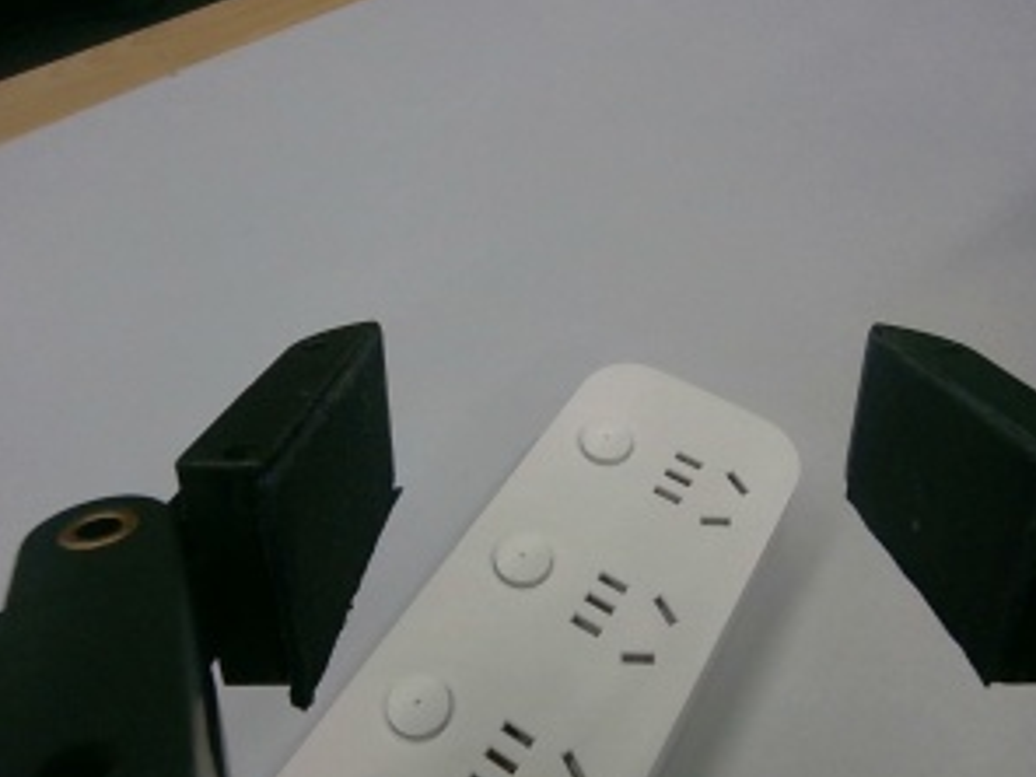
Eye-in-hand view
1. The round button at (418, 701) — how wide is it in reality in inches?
0.5 inches
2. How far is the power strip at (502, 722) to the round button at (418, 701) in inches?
0.8 inches
